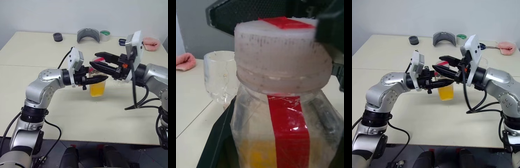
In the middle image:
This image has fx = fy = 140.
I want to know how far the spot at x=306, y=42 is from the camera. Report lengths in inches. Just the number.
2.3

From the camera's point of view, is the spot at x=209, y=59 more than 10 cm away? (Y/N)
Y

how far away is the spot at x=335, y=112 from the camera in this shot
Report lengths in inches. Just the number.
2.6

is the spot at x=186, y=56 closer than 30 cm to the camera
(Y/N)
N

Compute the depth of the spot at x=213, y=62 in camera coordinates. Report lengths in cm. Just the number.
21.6

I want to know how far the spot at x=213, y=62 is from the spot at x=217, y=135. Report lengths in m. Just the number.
0.172

